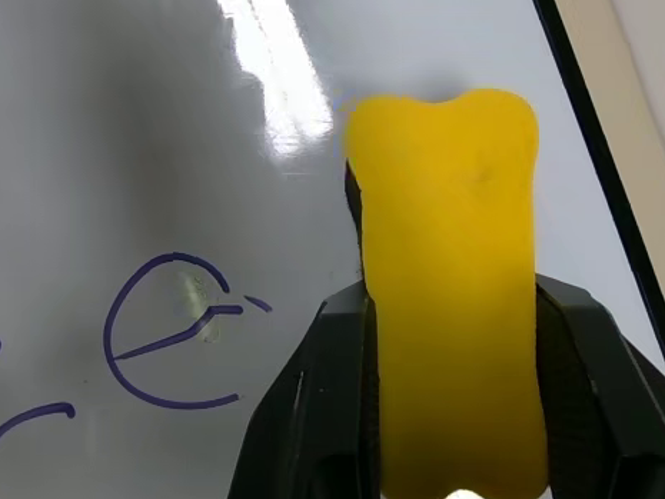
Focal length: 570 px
Find the true width of the yellow eraser.
(A) 8 millimetres
(B) 14 millimetres
(C) 45 millimetres
(D) 25 millimetres
Answer: D
Checking: how far is the yellow eraser from my camera right now?
(A) 52 millimetres
(B) 88 millimetres
Answer: B
The yellow eraser — real length?
(A) 62 millimetres
(B) 41 millimetres
(C) 27 millimetres
(D) 94 millimetres
Answer: A
